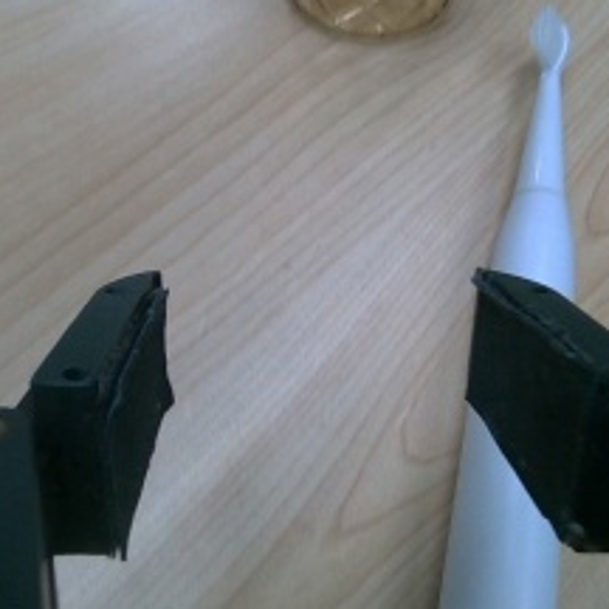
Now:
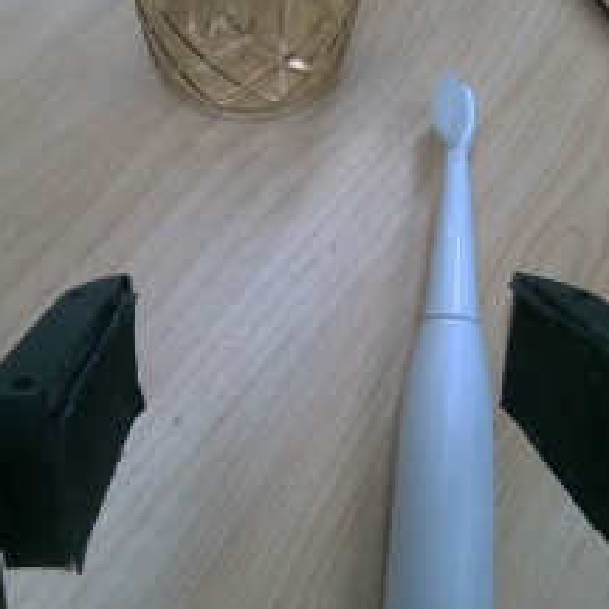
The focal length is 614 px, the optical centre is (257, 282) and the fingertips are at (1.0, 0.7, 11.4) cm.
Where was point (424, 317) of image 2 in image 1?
[516, 193]
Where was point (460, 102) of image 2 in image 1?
[557, 31]
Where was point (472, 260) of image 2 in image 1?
[561, 154]
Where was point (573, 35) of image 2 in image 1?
out of view
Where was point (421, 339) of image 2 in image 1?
[513, 212]
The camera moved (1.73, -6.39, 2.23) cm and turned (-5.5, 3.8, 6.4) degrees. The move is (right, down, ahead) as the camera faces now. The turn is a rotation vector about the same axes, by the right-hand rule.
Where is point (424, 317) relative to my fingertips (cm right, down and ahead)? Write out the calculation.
In image 1: (516, 193)
Lens distortion: small
With the camera's turn undone = (516, 193) rotated by (5.5, -3.8, -6.4) degrees = (459, 109)
Shift in y = 109 - 317 = -208 px
Pixels from centre = 109 - 282 = -173 px
Depth = (focal length * move down - pixels from centre * move ahead) / shift = (614 * (-6.39) - (-173) * 2.23) / (-208) = (-3923.46 - (-385.79)) / (-208) = -3537.67 / (-208) = 17.0 cm
Right of the camera = (x - centre x) * depth / focal length = (424 - 257) * 17.0 / 614 = 4.6 cm
Down from the camera = (y - centre y) * depth / focal length = (317 - 282) * 17.0 / 614 = 1.0 cm
Offset = (right, down, depth) - fingertips = (4.6, 1.0, 17.0) - (1.0, 0.7, 11.4) = (3.6, 0.3, 5.6) cm
Is that point where the fingertips would close? no
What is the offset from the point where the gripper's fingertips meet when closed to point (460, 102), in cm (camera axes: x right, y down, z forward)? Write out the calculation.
In image 1: (557, 31)
Lens distortion: small
With the camera's turn undone = (557, 31) rotated by (5.5, -3.8, -6.4) degrees = (488, -63)
Shift in y = -63 - 102 = -165 px
Pixels from centre = -63 - 282 = -345 px
Depth = (focal length * move down - pixels from centre * move ahead) / shift = (614 * (-6.39) - (-345) * 2.23) / (-165) = (-3923.46 - (-769.35)) / (-165) = -3154.11 / (-165) = 19.1 cm
Right of the camera = (x - centre x) * depth / focal length = (460 - 257) * 19.1 / 614 = 6.3 cm
Down from the camera = (y - centre y) * depth / focal length = (102 - 282) * 19.1 / 614 = -5.6 cm
Offset = (right, down, depth) - fingertips = (6.3, -5.6, 19.1) - (1.0, 0.7, 11.4) = (5.3, -6.3, 7.7) cm
Is that point where the fingertips would close? no
